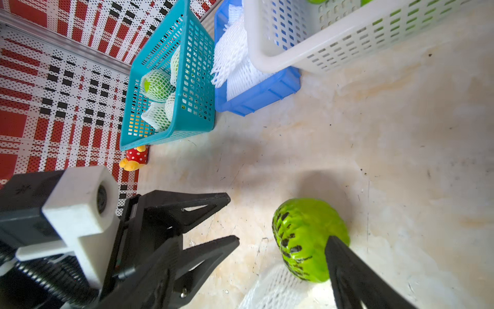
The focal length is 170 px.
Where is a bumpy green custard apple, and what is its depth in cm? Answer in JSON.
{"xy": [306, 220], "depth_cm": 16.0}
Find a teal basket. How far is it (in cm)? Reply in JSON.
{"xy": [196, 76], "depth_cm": 33.5}
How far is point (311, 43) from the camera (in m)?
0.135
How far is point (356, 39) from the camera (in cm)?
15.7
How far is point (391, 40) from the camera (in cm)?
17.6
